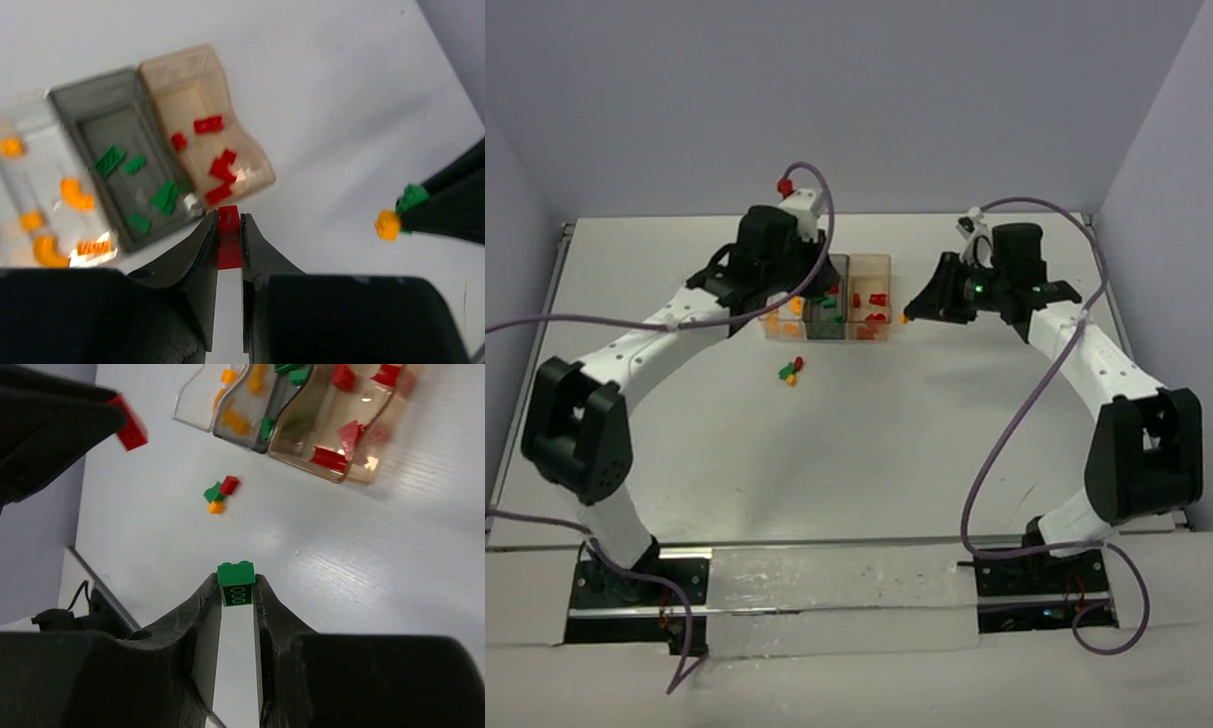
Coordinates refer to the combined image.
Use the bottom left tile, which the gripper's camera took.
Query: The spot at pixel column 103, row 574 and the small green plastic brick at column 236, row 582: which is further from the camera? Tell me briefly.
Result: The spot at pixel column 103, row 574 is the farther one.
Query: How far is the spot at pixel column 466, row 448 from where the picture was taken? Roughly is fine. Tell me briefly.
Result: The depth is 23 cm.
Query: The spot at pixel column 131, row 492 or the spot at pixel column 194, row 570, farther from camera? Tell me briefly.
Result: The spot at pixel column 131, row 492 lies farther out.
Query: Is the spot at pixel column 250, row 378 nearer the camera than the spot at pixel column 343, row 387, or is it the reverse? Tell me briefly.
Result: Pretty sure it's the spot at pixel column 343, row 387.
